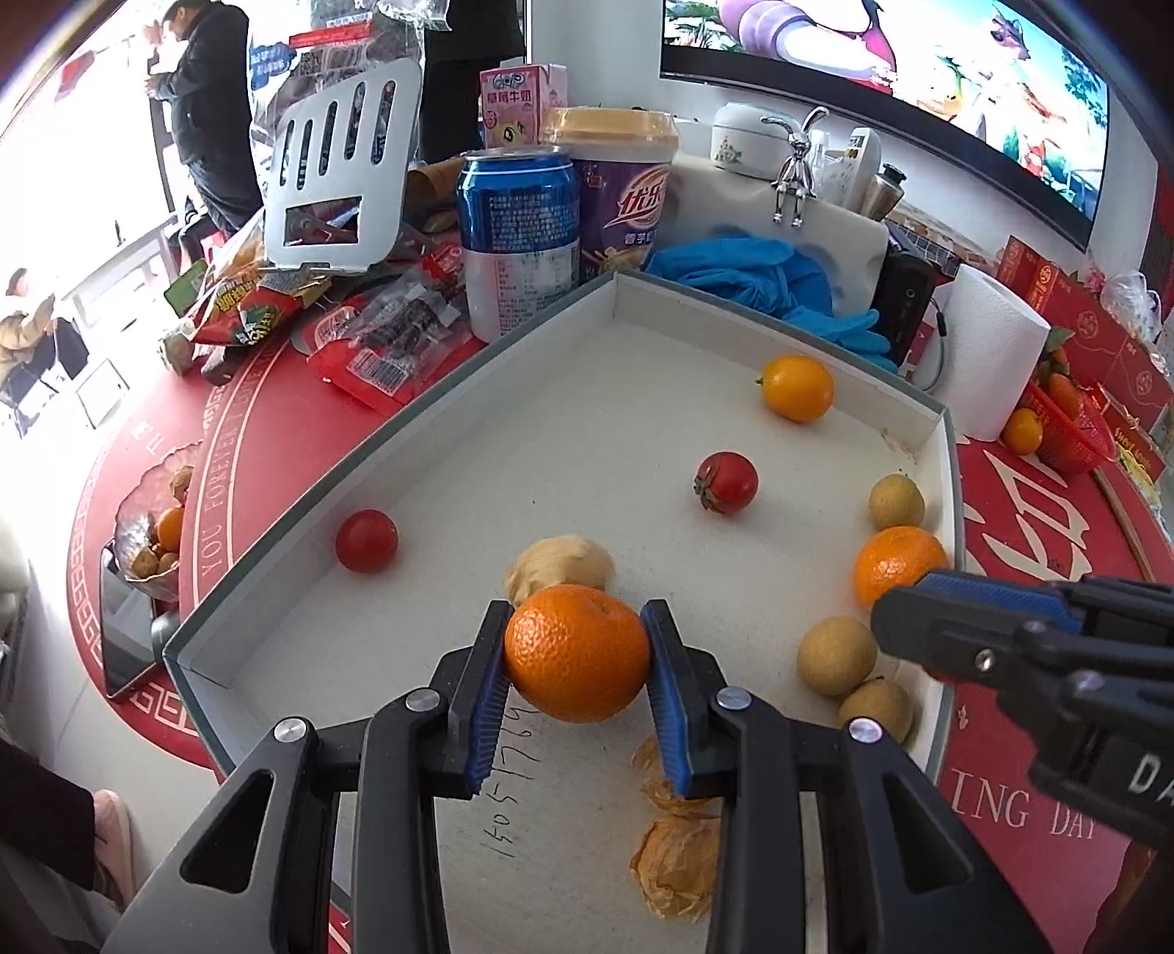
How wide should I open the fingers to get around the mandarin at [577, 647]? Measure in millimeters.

33 mm

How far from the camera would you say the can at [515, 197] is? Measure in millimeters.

174 mm

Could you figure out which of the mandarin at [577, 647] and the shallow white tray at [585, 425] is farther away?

the shallow white tray

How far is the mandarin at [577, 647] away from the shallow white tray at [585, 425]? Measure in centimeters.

12.5 cm

